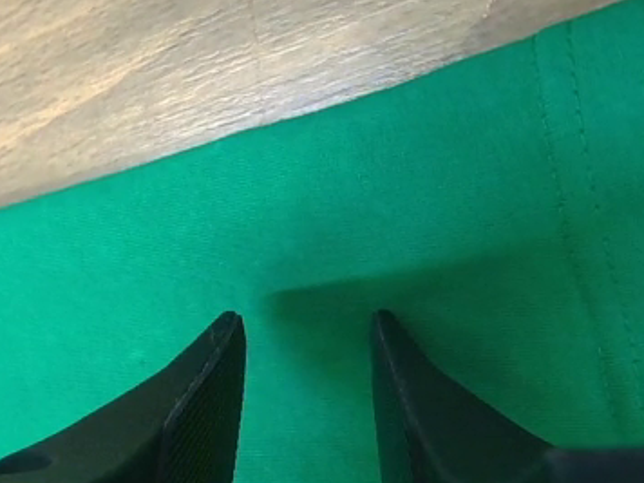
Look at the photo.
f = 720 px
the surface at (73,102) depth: 17.3 cm
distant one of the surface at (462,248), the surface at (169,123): the surface at (169,123)
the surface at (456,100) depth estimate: 13.5 cm
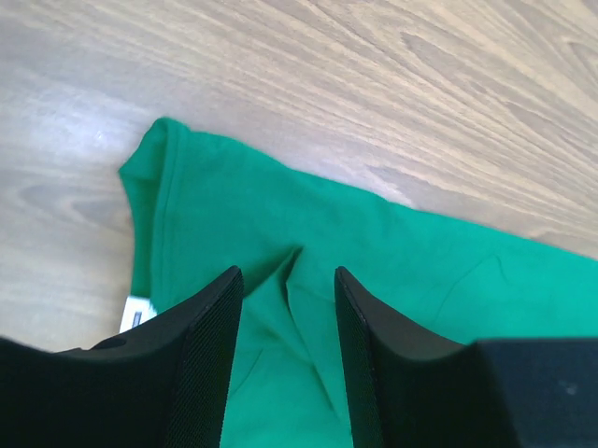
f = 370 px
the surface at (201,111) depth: 21.0 cm
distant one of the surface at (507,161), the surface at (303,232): the surface at (507,161)
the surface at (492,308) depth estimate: 32.7 cm
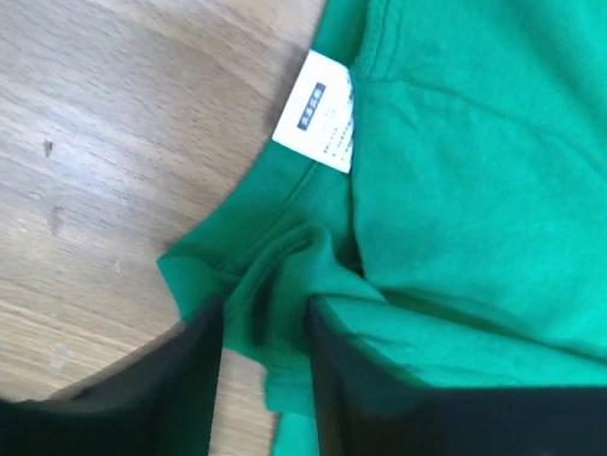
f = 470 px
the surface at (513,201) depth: 18.5 cm
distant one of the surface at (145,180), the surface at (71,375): the surface at (71,375)
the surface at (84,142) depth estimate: 15.3 cm
